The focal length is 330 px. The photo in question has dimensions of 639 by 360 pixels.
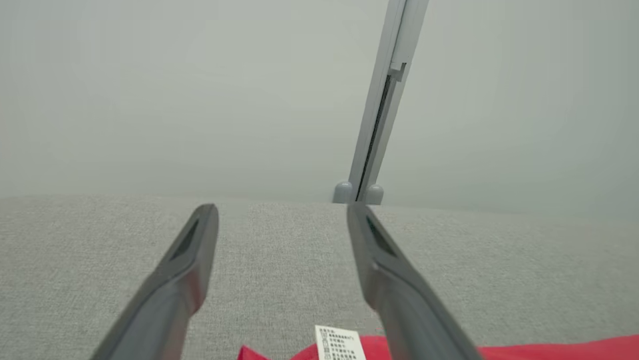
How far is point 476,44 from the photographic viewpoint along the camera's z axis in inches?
25.71

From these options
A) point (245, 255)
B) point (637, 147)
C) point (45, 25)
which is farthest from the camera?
point (637, 147)

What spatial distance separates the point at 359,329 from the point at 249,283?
0.300ft

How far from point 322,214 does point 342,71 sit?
0.364 m

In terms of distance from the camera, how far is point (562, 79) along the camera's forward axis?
2.335ft

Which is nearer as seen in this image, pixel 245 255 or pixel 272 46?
pixel 245 255

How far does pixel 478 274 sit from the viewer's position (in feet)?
1.030

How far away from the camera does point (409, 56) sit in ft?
2.126

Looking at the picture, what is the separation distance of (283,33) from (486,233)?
18.34 inches

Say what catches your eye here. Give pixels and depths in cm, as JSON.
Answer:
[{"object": "label", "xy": [341, 355], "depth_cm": 16.9}]

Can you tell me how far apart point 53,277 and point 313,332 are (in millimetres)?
208

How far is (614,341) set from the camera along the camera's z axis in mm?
247

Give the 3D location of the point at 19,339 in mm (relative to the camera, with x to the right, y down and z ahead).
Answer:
(-192, 102, 183)

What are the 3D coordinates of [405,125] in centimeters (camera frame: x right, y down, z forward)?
(18.1, -11.7, 71.2)

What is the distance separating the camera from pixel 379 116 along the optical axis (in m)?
0.714

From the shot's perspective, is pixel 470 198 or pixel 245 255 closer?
pixel 245 255

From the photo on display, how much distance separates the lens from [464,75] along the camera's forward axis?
0.679 m

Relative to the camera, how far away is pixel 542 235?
1.370ft
